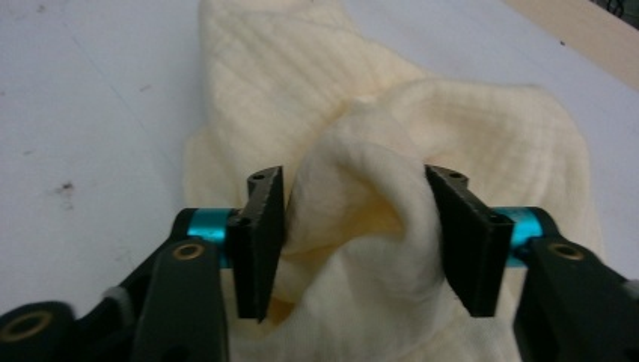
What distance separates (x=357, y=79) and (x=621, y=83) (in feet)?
0.470

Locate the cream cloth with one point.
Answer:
(392,113)

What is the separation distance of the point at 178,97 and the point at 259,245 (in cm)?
11.0

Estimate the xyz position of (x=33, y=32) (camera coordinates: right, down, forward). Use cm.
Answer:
(-14.7, -7.7, 16.9)

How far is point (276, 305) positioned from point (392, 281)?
39mm

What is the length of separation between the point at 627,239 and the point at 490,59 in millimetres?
102

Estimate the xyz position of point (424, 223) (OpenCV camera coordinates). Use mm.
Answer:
(27, 11, 84)

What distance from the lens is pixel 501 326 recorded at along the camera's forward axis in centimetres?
9.7

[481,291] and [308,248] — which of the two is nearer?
[481,291]

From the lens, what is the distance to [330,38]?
0.150 metres

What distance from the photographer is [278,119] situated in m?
0.139

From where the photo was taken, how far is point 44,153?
0.463ft

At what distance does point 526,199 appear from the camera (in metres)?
0.132

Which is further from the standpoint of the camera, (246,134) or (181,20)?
(181,20)

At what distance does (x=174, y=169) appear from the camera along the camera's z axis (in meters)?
0.137

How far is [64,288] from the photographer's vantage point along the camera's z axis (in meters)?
0.119

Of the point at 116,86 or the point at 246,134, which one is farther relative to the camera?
the point at 116,86

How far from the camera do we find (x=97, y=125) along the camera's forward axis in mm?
147
